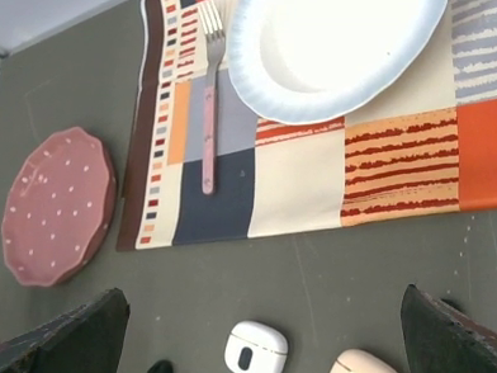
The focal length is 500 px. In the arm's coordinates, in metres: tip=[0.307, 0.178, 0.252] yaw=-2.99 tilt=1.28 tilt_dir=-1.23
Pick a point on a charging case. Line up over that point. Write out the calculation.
Charging case: at (255, 348)
Spot straight below the gripper: (451, 363)
Offset right in the picture ≈ -0.145 m
Offset up in the picture ≈ 0.017 m
Picture right, in the arm's axes = (cos(yaw), sin(yaw)) = (cos(-2.99), sin(-2.99)) = (-0.989, -0.151)
Picture up, in the arm's axes = (-sin(yaw), cos(yaw)) = (0.151, -0.989)
Move = offset right × picture right + offset up × picture up = -0.145 × (-0.989, -0.151) + 0.017 × (0.151, -0.989) = (0.146, 0.005) m
Target = tip + move = (0.307, 0.178) + (0.146, 0.005) = (0.453, 0.183) m
Distance to move = √(0.146² + 0.005²) = 0.146 m
Lined up before the move (within 0.02 m)? 0.146 ≥ 0.02, so no
